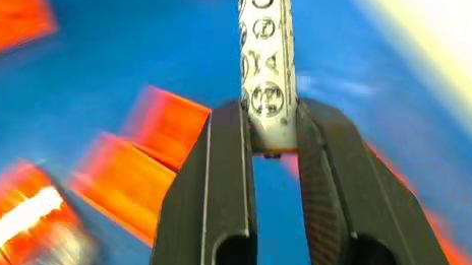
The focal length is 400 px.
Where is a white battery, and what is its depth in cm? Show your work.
Position in the image: (264, 59)
Opposite edges: (241, 60), (292, 58)
Span in pixels = √((292 - 241)² + (60 - 58)²) = 51 px
Physical span ≈ 1.3 cm
Depth = focal length · physical span / span in pixels = 400 · 1.3 / 51 = 10.2 cm
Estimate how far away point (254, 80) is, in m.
0.098
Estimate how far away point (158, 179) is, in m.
0.170
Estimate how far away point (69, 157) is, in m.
0.186
